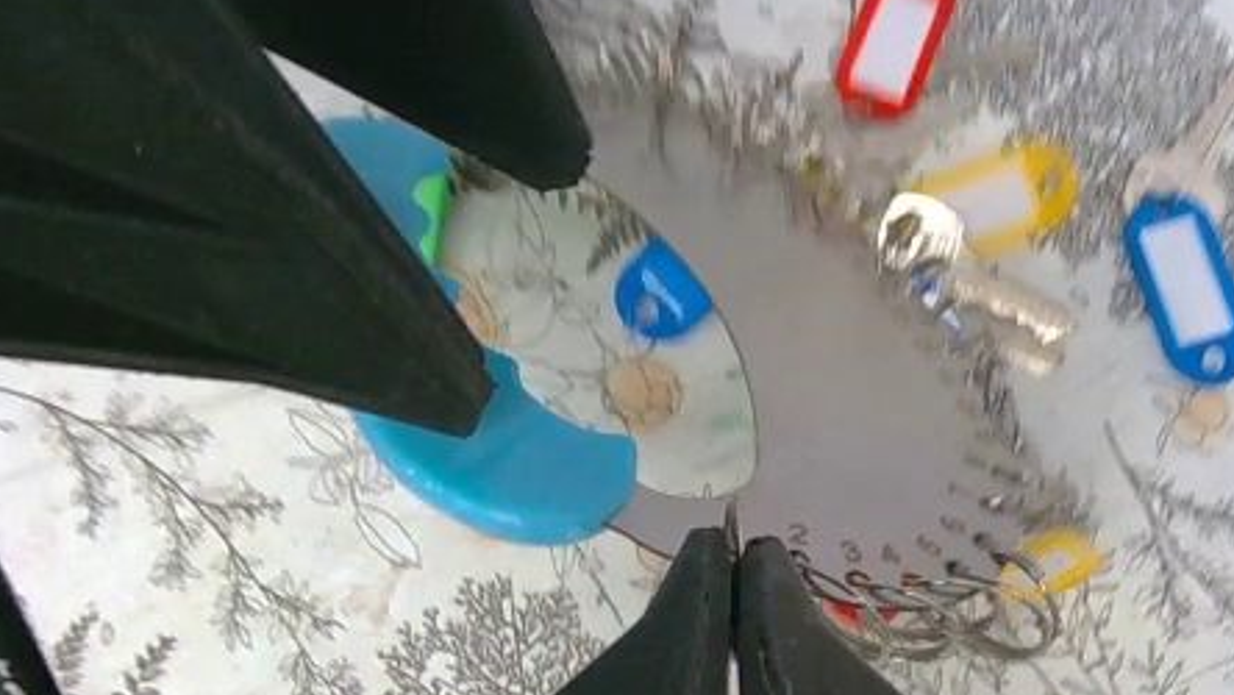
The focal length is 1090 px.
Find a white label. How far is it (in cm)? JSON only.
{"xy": [1182, 268], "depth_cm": 26.4}
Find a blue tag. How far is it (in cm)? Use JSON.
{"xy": [662, 304], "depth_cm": 26.7}
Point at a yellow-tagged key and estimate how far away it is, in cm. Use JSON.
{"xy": [1015, 193], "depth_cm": 27.0}
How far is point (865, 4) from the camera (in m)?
0.276
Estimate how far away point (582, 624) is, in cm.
25.5
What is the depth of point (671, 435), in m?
0.262
